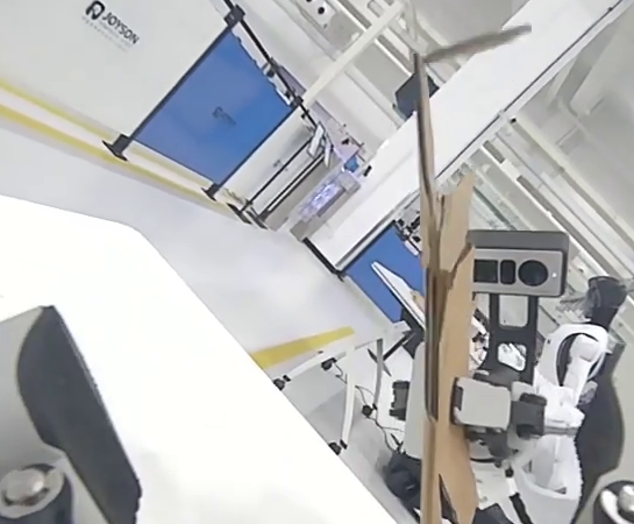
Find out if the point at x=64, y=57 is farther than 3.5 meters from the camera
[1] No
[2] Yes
1
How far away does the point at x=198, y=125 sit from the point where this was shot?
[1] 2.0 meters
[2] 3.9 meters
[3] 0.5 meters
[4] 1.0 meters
2
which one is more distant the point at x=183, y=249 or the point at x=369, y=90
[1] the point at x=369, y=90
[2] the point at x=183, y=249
1
